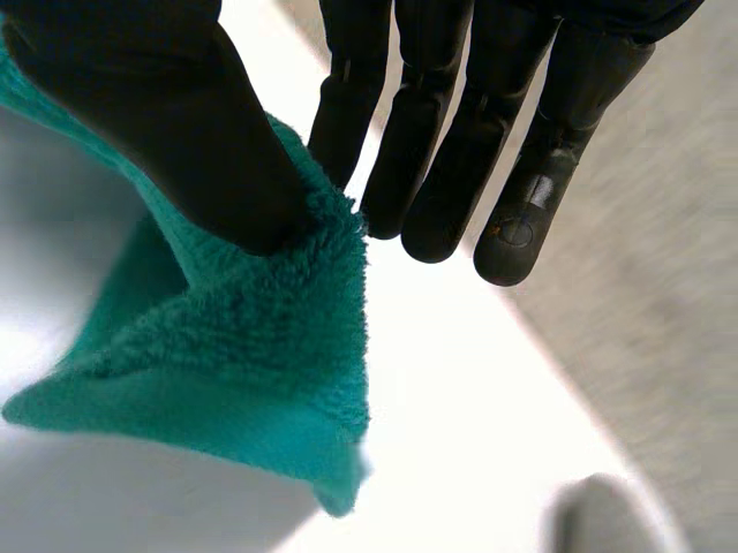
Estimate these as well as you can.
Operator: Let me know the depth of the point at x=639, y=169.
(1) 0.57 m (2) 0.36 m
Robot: (1)
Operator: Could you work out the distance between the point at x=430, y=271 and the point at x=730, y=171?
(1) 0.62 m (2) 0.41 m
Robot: (2)
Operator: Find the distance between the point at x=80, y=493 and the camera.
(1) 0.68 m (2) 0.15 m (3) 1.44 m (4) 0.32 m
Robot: (2)
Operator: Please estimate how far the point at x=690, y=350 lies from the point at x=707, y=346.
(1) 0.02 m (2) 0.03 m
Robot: (1)
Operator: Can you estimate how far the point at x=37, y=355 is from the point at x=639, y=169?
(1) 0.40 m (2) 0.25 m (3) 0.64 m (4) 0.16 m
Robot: (3)
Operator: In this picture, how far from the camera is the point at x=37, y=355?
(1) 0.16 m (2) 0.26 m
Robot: (1)
